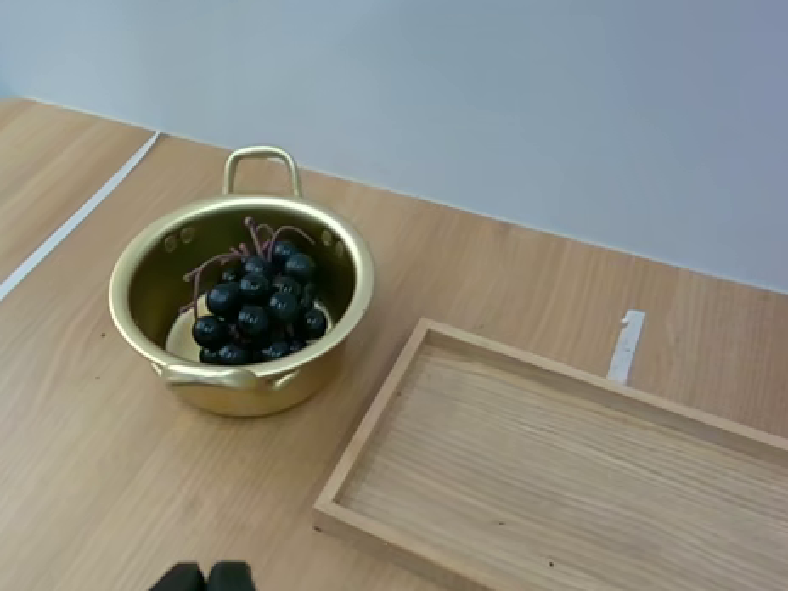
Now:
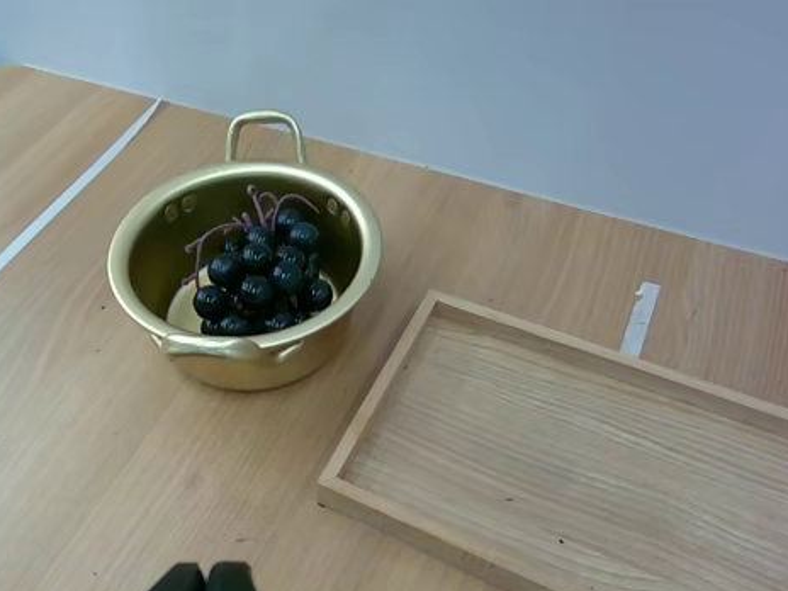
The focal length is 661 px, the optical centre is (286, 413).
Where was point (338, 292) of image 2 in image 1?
[333, 321]
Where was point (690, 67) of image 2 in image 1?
[668, 106]
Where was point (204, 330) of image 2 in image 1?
[203, 358]
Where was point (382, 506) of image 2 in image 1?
[377, 530]
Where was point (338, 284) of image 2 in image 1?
[333, 313]
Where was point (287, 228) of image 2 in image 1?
[283, 259]
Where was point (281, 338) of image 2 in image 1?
[277, 367]
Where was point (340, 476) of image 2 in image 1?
[335, 500]
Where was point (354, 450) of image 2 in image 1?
[349, 476]
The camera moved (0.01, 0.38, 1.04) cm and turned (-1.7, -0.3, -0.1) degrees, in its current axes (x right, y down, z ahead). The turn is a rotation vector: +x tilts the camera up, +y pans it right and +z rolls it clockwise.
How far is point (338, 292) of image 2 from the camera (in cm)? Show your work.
In image 1: (333, 321)
Lens distortion: small
Corrected for the turn = (333, 321) rotated by (1.7, 0.3, 0.1) degrees = (337, 301)
Shift in y = 301 - 292 = 9 px, too small to triangulate
Estimated depth: about 43.7 cm
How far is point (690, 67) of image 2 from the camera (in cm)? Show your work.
In image 1: (668, 106)
Lens distortion: small
Corrected for the turn = (668, 106) rotated by (1.7, 0.3, 0.1) degrees = (679, 82)
Shift in y = 82 - 67 = 15 px
Pixels from centre = 82 - 413 = -331 px
Depth = (focal length * move down - pixels from centre * move ahead) / shift = (661 * 0.38 - (-331) * 1.04) / 15 = (251.18 - (-344.24)) / 15 = 595.42 / 15 = 39.7 cm
